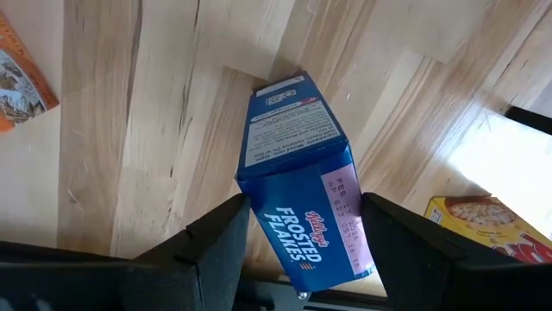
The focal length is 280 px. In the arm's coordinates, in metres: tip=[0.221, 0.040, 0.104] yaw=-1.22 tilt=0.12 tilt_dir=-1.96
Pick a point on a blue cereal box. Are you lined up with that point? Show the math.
Blue cereal box: at (296, 176)
Going straight down, the gripper lands at: (308, 203)
Offset right in the picture ≈ -0.006 m
Offset up in the picture ≈ 0.017 m
Picture right, in the arm's axes = (cos(yaw), sin(yaw)) = (cos(-1.22), sin(-1.22)) = (0.344, -0.939)
Picture up, in the arm's axes = (-sin(yaw), cos(yaw)) = (0.939, 0.344)
Move = offset right × picture right + offset up × picture up = -0.006 × (0.344, -0.939) + 0.017 × (0.939, 0.344) = (0.014, 0.011) m
New position = tip + move = (0.221, 0.040) + (0.014, 0.011) = (0.235, 0.051) m
Length of the move = √(0.014² + 0.011²) = 0.018 m
Lined up (within 0.02 m)? 0.018 < 0.02, so yes
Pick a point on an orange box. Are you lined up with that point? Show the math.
Orange box: at (28, 98)
Going straight down, the gripper lands at: (308, 203)
Offset right in the picture ≈ -0.159 m
Offset up in the picture ≈ 0.021 m
Picture right, in the arm's axes = (cos(yaw), sin(yaw)) = (cos(-1.22), sin(-1.22)) = (0.344, -0.939)
Picture up, in the arm's axes = (-sin(yaw), cos(yaw)) = (0.939, 0.344)
Move = offset right × picture right + offset up × picture up = -0.159 × (0.344, -0.939) + 0.021 × (0.939, 0.344) = (-0.035, 0.157) m
New position = tip + move = (0.221, 0.040) + (-0.035, 0.157) = (0.186, 0.197) m
Length of the move = √((-0.035)² + 0.157²) = 0.161 m
Lined up (within 0.02 m)? 0.161 ≥ 0.02, so no
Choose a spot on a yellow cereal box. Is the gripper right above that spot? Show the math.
Yellow cereal box: at (476, 216)
Going straight down, the gripper lands at: (308, 203)
Offset right in the picture ≈ 0.176 m
Offset up in the picture ≈ -0.092 m
Picture right, in the arm's axes = (cos(yaw), sin(yaw)) = (cos(-1.22), sin(-1.22)) = (0.344, -0.939)
Picture up, in the arm's axes = (-sin(yaw), cos(yaw)) = (0.939, 0.344)
Move = offset right × picture right + offset up × picture up = 0.176 × (0.344, -0.939) + (-0.092) × (0.939, 0.344) = (-0.026, -0.197) m
New position = tip + move = (0.221, 0.040) + (-0.026, -0.197) = (0.195, -0.157) m
Length of the move = √((-0.026)² + (-0.197)²) = 0.199 m
Lined up (within 0.02 m)? 0.199 ≥ 0.02, so no
